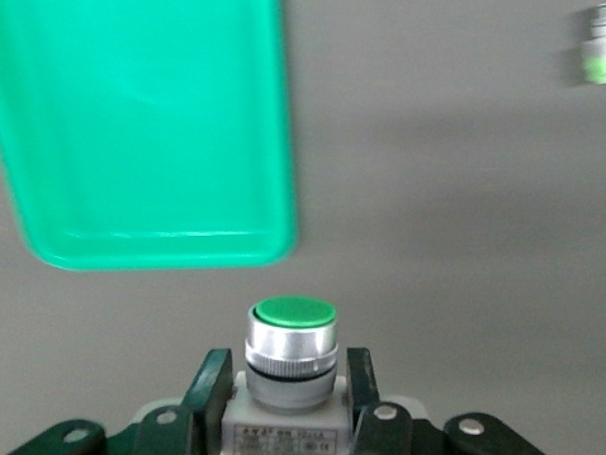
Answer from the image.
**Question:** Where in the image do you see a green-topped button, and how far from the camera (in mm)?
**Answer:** (289, 378), 143 millimetres

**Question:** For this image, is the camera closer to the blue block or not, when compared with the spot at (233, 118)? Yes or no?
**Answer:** I can't tell, because I don't see any blue block.

